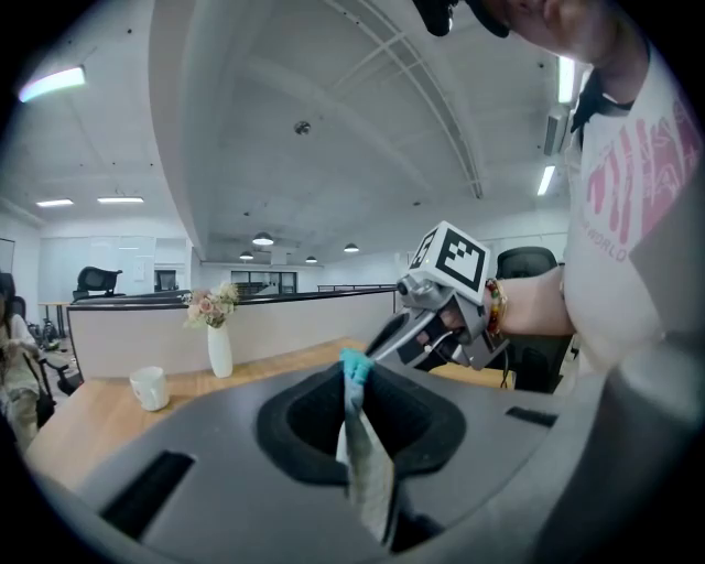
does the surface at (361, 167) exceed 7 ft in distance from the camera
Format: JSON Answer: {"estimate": true}
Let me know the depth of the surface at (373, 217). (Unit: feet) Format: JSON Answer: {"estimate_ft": 17.2}
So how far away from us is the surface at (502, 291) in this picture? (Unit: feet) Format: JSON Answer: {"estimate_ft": 0.5}
